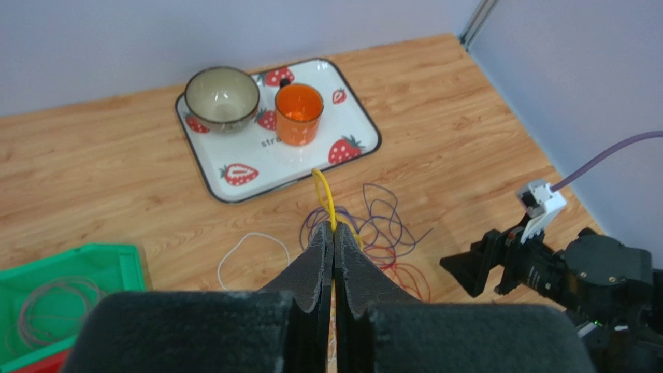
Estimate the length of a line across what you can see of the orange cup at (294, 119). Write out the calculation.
Real size ≈ 11.4 cm
Opposite edges: (288, 144), (304, 84)
Apparent size = √((304 − 288)² + (144 − 84)²) = 62 px
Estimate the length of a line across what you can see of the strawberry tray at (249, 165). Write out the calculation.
Real size ≈ 35.2 cm
Opposite edges: (194, 154), (356, 98)
Apparent size = √((356 − 194)² + (154 − 98)²) = 171 px
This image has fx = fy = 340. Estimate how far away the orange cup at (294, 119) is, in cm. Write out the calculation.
Depth = focal length × real size ÷ apparent size = 340 × 11.4 ÷ 62 = 62.5 cm
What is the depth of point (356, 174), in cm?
66.2
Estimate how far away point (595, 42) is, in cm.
68.0
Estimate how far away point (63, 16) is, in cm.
48.4
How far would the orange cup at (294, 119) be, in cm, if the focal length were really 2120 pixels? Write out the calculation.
Depth = focal length × real size ÷ apparent size = 2120 × 11.4 ÷ 62 = 389.8 cm
